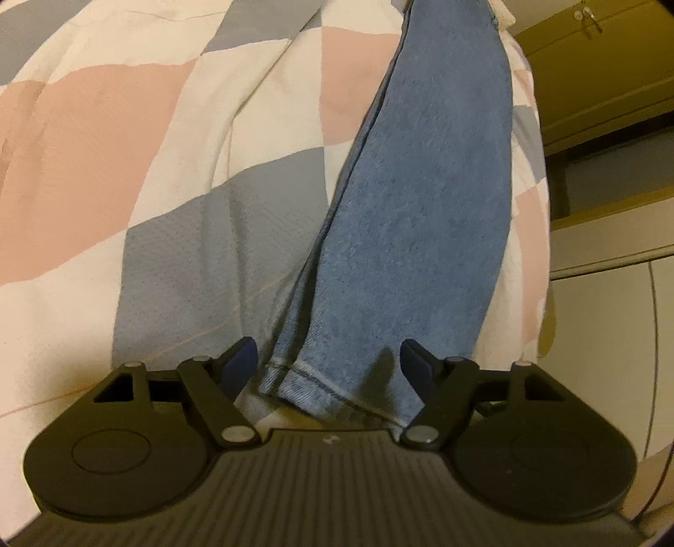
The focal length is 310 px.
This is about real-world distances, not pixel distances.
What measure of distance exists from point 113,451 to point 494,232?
304 millimetres

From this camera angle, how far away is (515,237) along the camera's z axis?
28.9 centimetres

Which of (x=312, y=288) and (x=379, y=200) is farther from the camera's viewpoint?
(x=379, y=200)

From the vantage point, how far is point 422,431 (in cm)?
6.0

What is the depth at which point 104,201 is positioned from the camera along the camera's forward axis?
0.11 m

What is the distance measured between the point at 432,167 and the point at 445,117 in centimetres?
6.9

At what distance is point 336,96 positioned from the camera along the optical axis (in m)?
0.20

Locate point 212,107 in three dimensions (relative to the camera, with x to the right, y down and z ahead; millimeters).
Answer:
(-67, -90, 150)

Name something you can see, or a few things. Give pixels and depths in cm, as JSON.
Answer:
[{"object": "folded jeans", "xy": [416, 219], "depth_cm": 20.2}]

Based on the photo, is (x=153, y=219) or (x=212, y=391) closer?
(x=212, y=391)

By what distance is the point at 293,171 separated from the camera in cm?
16.3

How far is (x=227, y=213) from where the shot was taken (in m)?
0.14

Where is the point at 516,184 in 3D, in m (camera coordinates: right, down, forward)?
(0.223, -0.102, 0.322)

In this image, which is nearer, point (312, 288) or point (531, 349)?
point (312, 288)

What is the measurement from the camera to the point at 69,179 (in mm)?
103

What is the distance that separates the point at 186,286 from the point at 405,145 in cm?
17.1

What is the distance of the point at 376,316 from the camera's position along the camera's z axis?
162 millimetres

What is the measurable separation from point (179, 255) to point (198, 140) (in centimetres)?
6.3
